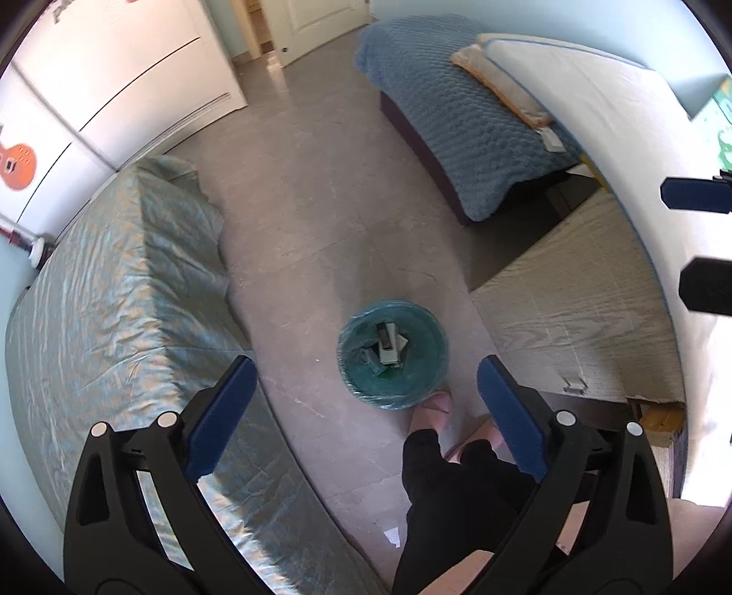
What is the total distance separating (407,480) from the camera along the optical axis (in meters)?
0.48

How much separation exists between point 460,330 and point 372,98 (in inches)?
41.45

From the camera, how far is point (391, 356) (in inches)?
29.37

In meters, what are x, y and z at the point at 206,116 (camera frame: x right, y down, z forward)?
(-0.807, -0.855, 1.057)

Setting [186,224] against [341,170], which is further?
[341,170]

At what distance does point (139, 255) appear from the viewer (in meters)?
0.47

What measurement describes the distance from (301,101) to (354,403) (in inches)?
50.71

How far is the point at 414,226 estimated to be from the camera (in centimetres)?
91.7

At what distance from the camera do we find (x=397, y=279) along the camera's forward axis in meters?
0.88

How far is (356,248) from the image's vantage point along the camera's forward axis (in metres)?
0.91

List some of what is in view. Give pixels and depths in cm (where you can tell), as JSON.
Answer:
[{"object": "green-covered bed", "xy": [119, 311]}, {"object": "bin", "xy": [392, 352], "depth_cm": 74.8}, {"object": "small pale scrap", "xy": [392, 537]}]

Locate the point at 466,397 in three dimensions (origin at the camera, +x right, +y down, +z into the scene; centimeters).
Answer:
(30.7, 34.2, 78.7)

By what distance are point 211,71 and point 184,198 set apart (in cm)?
75.4

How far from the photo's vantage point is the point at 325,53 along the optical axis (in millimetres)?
1208

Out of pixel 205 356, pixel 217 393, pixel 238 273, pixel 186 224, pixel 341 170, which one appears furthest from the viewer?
pixel 341 170

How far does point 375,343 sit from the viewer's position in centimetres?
77.2

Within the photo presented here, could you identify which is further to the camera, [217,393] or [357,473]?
[357,473]

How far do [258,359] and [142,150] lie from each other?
1.29 meters
